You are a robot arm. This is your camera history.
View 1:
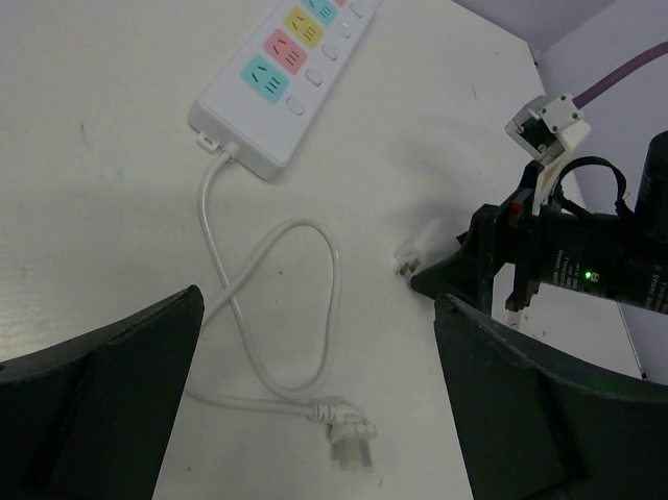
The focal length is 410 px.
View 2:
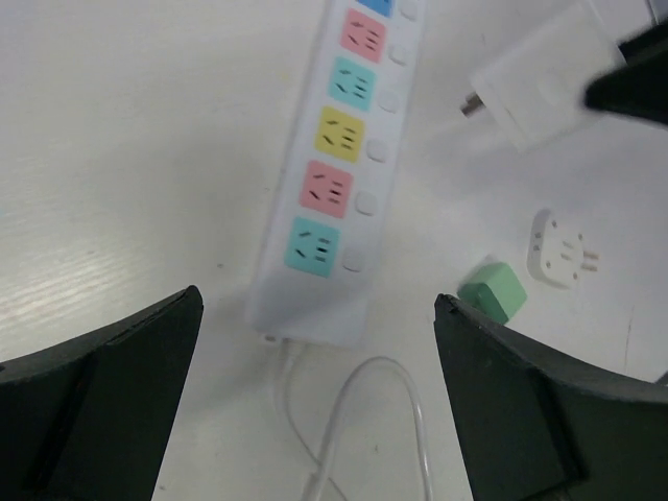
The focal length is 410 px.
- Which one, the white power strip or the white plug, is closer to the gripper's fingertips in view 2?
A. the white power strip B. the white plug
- A.
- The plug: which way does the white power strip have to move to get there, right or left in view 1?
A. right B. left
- A.
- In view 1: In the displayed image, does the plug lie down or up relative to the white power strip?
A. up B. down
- B.
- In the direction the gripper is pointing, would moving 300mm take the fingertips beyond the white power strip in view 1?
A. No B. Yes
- B.
